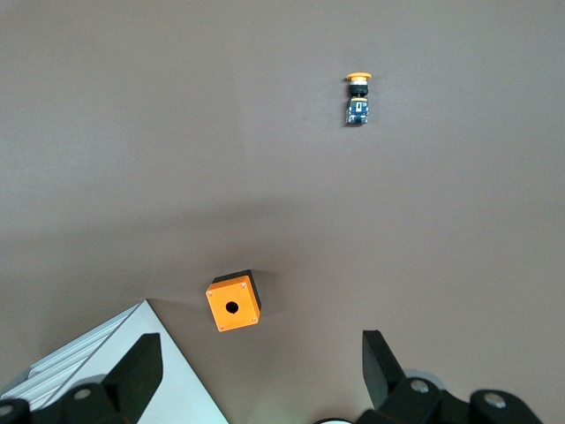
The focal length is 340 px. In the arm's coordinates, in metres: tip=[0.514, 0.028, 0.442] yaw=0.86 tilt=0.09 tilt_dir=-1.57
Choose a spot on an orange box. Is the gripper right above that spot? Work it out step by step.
Orange box: pixel (234, 300)
Spot straight below the gripper: (292, 203)
Error right in the picture ≈ -0.097 m
Error up in the picture ≈ -0.157 m
Picture right, in the arm's axes = (cos(yaw), sin(yaw)) = (cos(0.86), sin(0.86)) = (0.652, 0.758)
Picture up, in the arm's axes = (-sin(yaw), cos(yaw)) = (-0.758, 0.652)
Move = error right · picture right + error up · picture up = -0.097 · (0.652, 0.758) + (-0.157) · (-0.758, 0.652) = (0.056, -0.176) m
Target = tip + move = (0.514, 0.028) + (0.056, -0.176) = (0.570, -0.148) m
Distance to move = √(0.056² + (-0.176)²) = 0.185 m
Lined up (within 0.02 m)? 0.185 ≥ 0.02, so no
